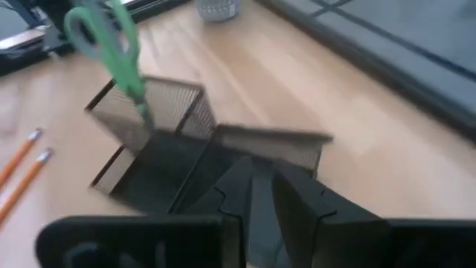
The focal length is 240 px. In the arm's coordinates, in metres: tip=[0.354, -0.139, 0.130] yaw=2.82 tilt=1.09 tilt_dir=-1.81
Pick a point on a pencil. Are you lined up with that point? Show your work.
Pencil: pixel (42, 159)
Going straight down, the gripper lands at: (273, 257)
Offset right in the picture ≈ -0.315 m
Offset up in the picture ≈ 0.135 m
Picture right, in the arm's axes = (cos(yaw), sin(yaw)) = (cos(2.82), sin(2.82)) = (-0.949, 0.316)
Picture up, in the arm's axes = (-sin(yaw), cos(yaw)) = (-0.316, -0.949)
Move = offset right × picture right + offset up × picture up = -0.315 × (-0.949, 0.316) + 0.135 × (-0.316, -0.949) = (0.256, -0.228) m
New position = tip + move = (0.354, -0.139) + (0.256, -0.228) = (0.610, -0.367) m
Length of the move = √(0.256² + (-0.228)²) = 0.343 m
Lined up (within 0.02 m)? 0.343 ≥ 0.02, so no
